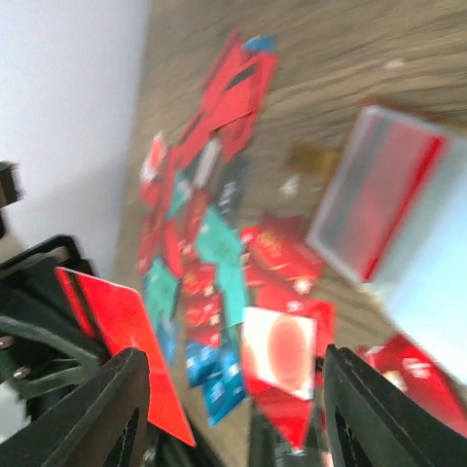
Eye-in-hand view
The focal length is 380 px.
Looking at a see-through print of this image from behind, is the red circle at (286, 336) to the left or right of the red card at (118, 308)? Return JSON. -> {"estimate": "left"}
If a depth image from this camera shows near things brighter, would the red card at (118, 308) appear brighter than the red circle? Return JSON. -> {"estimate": "yes"}
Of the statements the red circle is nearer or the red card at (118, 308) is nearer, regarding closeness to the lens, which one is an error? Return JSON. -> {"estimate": "the red circle is nearer"}
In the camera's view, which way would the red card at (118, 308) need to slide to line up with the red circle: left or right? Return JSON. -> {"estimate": "right"}
